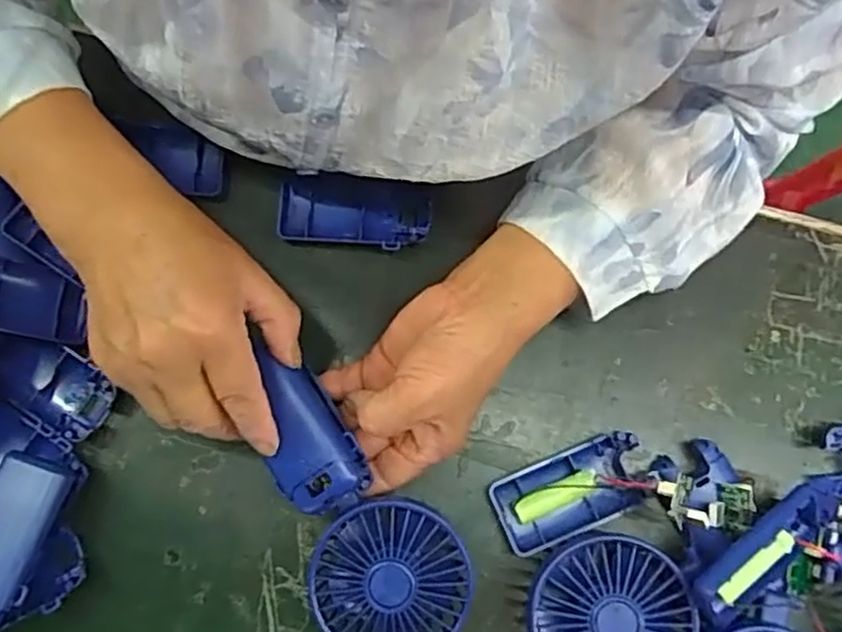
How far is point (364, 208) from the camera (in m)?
0.444
